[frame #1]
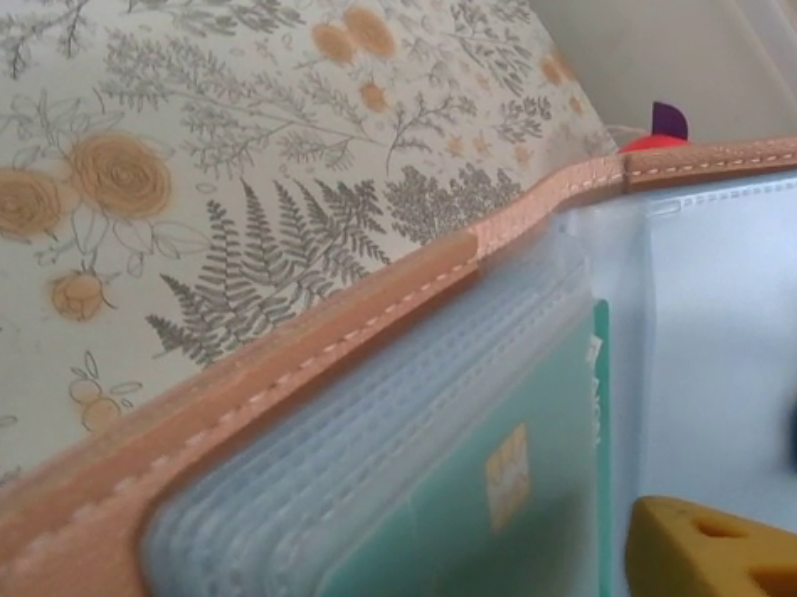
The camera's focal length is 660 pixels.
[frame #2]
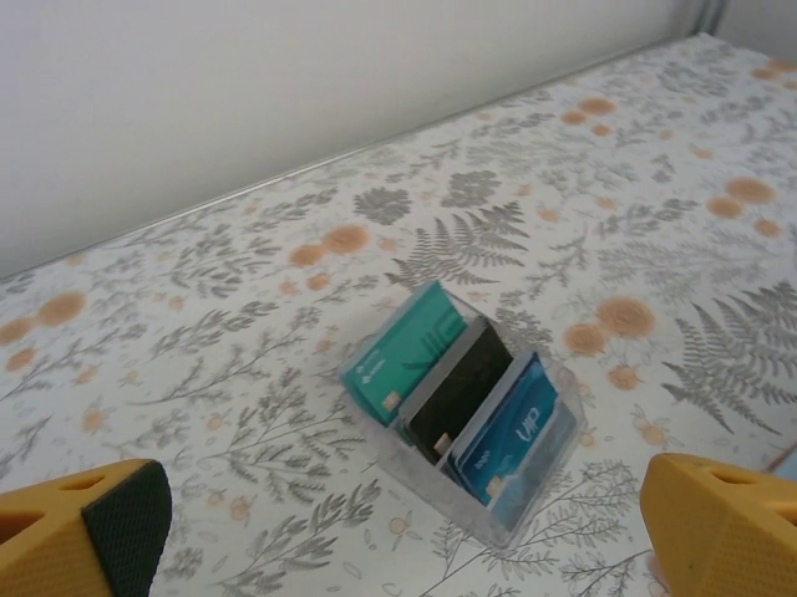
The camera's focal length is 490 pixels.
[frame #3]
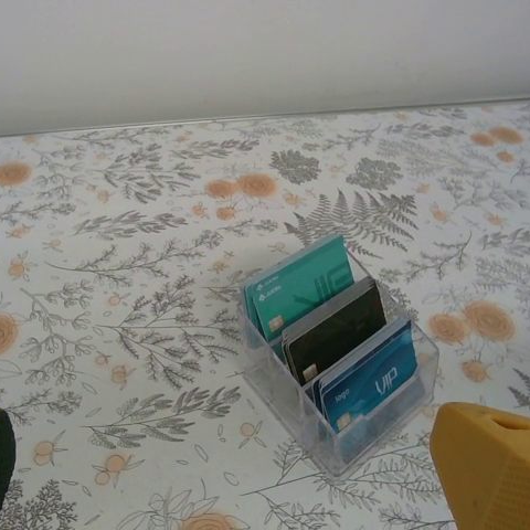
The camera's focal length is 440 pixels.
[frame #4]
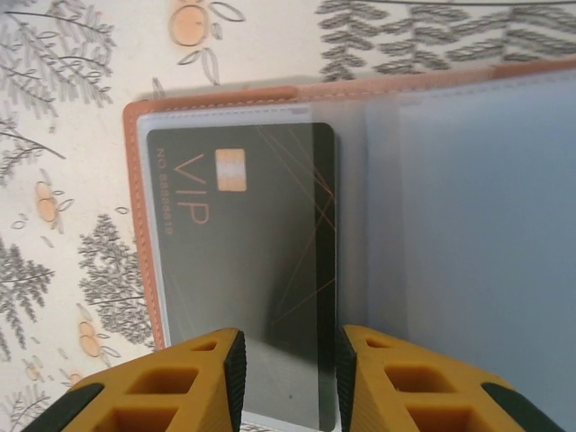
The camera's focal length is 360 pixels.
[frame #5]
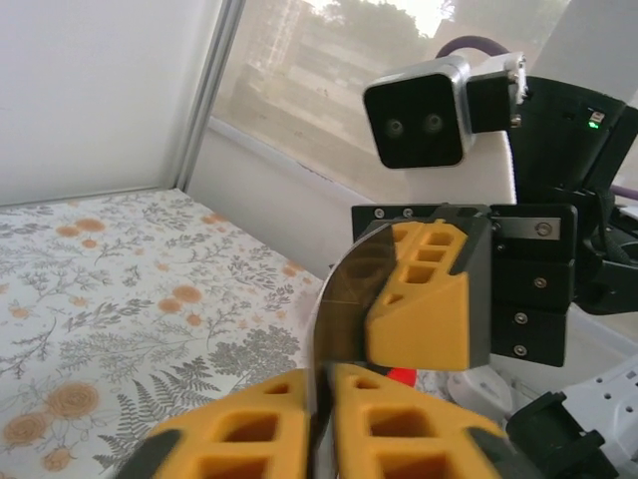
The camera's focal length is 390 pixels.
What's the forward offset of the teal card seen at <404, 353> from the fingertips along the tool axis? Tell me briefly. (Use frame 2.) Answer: About 0.184 m.
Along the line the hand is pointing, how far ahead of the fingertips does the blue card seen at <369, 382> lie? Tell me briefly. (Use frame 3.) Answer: Close to 0.154 m.
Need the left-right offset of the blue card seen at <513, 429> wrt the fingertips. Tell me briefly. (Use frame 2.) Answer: Roughly 0.066 m right.
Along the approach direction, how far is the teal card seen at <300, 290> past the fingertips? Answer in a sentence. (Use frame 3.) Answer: I'd say 0.194 m.
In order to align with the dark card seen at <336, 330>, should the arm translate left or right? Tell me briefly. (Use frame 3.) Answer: Right, as far as I can tell.
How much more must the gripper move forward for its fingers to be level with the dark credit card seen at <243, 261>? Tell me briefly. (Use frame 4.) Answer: About 0.016 m.
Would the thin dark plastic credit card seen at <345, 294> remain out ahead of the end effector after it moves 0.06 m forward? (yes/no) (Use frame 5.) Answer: no
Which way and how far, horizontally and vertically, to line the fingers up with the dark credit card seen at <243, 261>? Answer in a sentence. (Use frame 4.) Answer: Correction is 0.014 m left and 0.016 m up.
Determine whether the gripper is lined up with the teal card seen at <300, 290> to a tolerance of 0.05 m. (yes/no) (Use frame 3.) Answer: no
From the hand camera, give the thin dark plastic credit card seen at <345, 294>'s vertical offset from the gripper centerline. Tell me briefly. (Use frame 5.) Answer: 0.009 m up.
